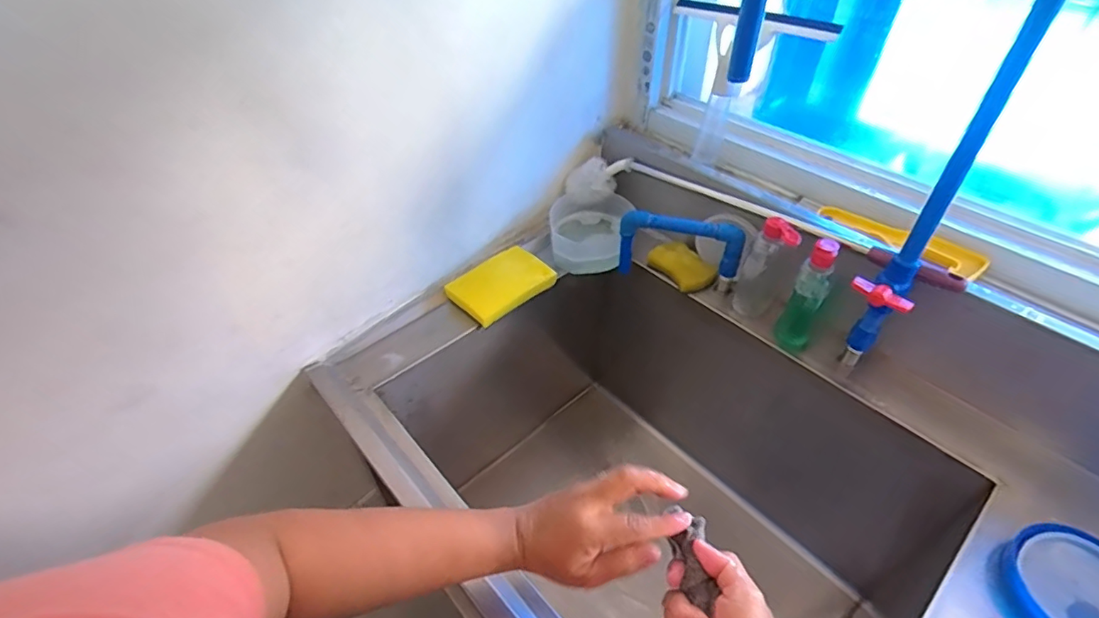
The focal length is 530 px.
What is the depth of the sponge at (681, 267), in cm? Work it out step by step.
Edges: (655, 246), (707, 287)
True span: about 10.8 cm
Apparent span = sqrt((707 - 655)^2 + (287 - 246)^2) = 66 px
Distance = focal length * true span / apparent span = 530 * 10.8 / 66 = 86.7 cm
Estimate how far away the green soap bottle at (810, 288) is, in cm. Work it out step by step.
Edges: (834, 240), (785, 350)
True span: about 16.4 cm
Apparent span = sqrt((834 - 785)^2 + (350 - 240)^2) = 120 px
Distance = focal length * true span / apparent span = 530 * 16.4 / 120 = 72.4 cm
